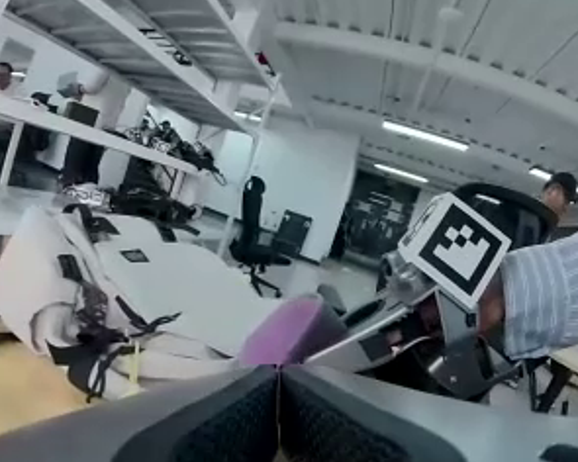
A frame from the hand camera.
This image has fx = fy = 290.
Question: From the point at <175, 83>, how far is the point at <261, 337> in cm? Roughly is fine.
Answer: Measured in 3D, the distance from the point at <175, 83> to the point at <261, 337> is 161 centimetres.

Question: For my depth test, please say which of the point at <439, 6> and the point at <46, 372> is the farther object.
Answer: When the point at <439, 6> and the point at <46, 372> are compared by camera distance, the farther is the point at <439, 6>.

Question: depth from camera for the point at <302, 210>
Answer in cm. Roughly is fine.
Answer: The point at <302, 210> appears at a camera distance of 523 centimetres.

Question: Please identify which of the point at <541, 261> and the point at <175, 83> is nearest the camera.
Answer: Comparing the point at <541, 261> and the point at <175, 83>, the smaller distance from the camera belongs to the point at <541, 261>.

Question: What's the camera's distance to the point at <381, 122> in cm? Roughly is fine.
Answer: The distance between the camera and the point at <381, 122> comes out to 429 centimetres.

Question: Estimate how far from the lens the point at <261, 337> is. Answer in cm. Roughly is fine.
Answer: The depth of the point at <261, 337> is 27 centimetres.

